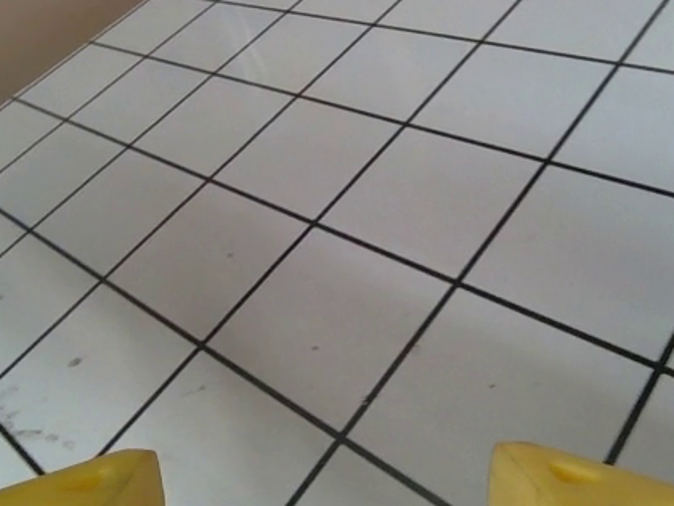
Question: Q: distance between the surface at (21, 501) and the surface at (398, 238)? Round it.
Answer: 30 centimeters.

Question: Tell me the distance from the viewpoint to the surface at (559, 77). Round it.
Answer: 42 centimeters.

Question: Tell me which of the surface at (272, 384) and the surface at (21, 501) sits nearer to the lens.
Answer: The surface at (21, 501).

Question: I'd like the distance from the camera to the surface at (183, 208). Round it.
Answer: 43 centimeters.

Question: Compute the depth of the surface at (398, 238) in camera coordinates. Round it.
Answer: 36 centimeters.

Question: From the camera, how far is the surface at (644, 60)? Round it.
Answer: 41 centimeters.

